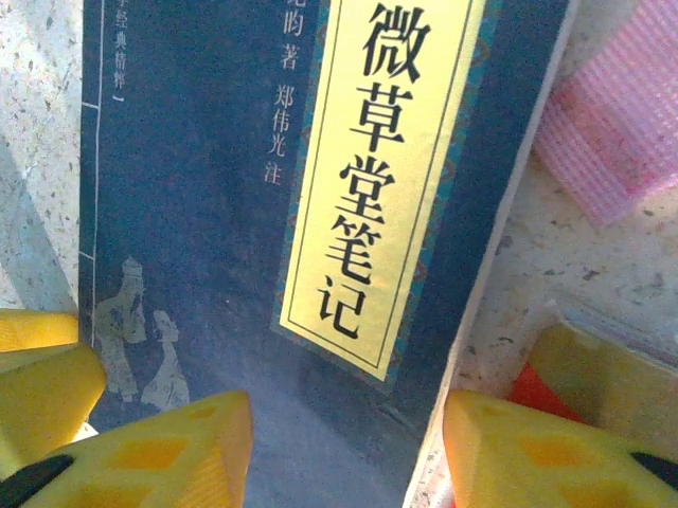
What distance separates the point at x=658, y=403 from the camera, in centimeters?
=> 7.4 cm
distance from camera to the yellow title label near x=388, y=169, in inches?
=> 3.1 in
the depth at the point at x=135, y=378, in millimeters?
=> 146 mm
